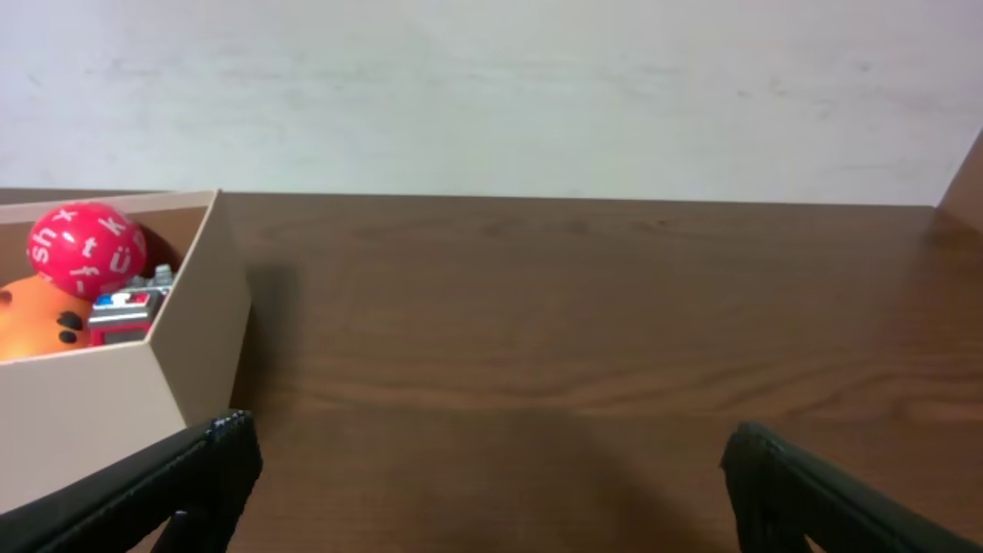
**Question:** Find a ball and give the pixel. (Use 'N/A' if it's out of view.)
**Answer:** (x=88, y=251)

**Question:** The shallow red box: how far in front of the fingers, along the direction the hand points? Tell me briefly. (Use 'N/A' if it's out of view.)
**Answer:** N/A

